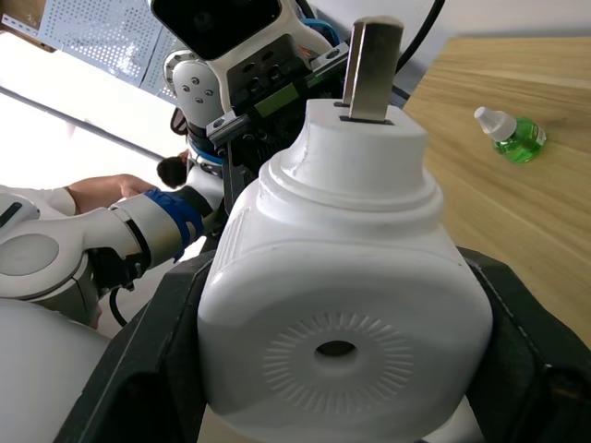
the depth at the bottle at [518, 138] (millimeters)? Roughly 414 mm from the viewpoint.
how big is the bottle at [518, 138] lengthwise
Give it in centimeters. About 8.7 cm, I think.
